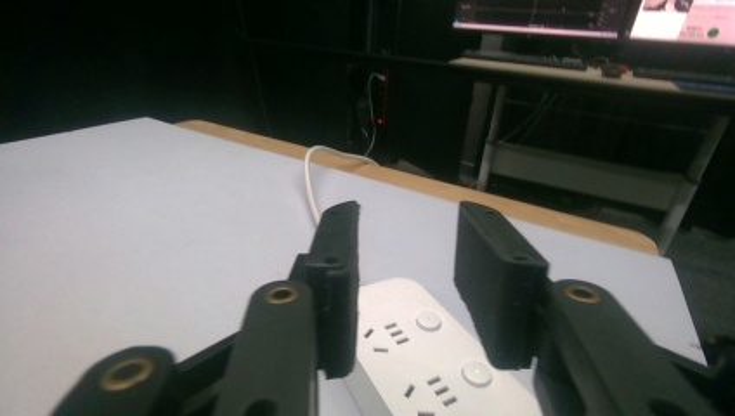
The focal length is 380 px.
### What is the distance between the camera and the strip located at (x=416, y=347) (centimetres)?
About 21.0 cm.

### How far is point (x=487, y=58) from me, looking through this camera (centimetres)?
About 143.6 cm.

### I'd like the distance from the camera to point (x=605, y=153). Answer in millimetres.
About 1808 mm.

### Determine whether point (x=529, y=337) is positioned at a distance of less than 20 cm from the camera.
Yes.

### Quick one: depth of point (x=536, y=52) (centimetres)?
About 160.8 cm.

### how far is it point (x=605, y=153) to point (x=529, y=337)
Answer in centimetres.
About 208.1 cm.

